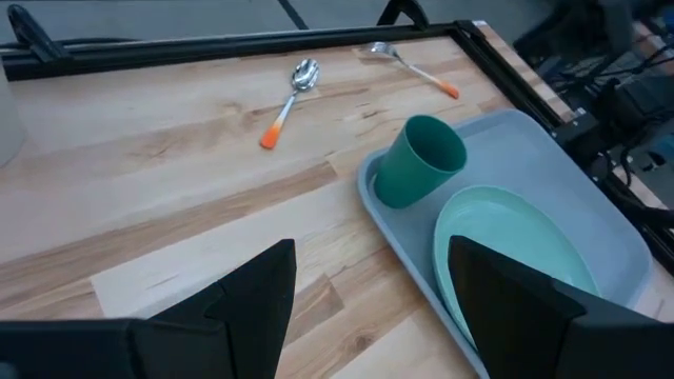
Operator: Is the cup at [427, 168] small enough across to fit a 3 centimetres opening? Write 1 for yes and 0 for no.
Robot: 0
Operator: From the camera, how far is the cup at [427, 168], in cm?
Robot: approximately 34.4 centimetres
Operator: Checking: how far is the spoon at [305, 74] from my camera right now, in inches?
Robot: approximately 19.0 inches
